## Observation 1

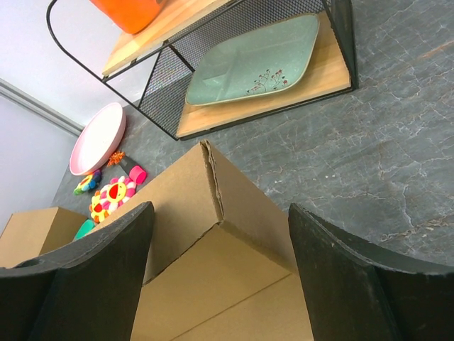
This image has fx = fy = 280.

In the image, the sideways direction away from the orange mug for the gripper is right.
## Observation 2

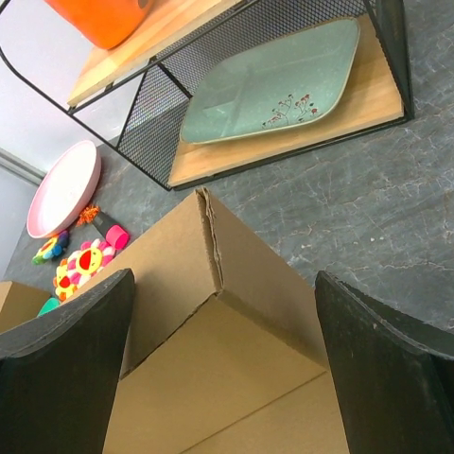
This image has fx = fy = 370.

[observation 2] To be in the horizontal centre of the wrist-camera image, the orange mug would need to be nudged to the right.
